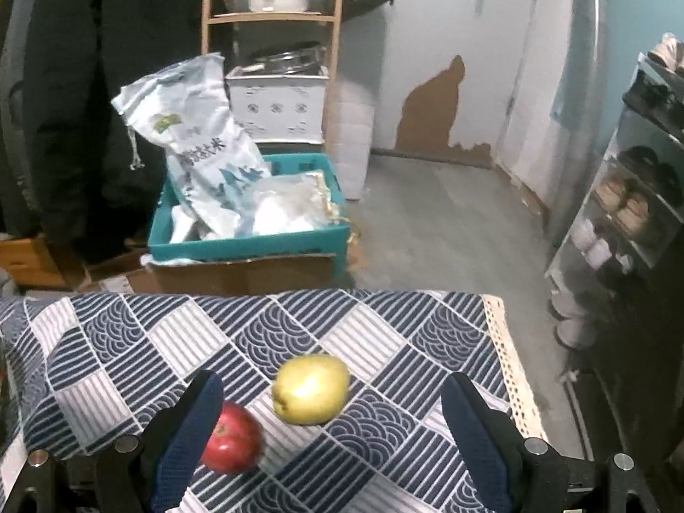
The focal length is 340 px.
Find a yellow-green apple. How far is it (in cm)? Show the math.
Position in the image: (312, 388)
Edges: (271, 389), (349, 389)
Span in pixels = 349 - 271 = 78 px
True span ≈ 7.5 cm
Distance = focal length · true span / span in pixels = 340 · 7.5 / 78 = 32.7 cm
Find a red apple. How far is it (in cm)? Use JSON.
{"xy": [233, 439], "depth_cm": 26.3}
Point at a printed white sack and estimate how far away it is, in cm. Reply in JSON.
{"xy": [205, 154], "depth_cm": 55.5}
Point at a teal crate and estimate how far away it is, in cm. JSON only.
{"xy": [249, 247], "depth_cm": 54.5}
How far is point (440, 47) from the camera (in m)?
1.202
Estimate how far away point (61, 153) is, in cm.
44.7
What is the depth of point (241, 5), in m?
0.631
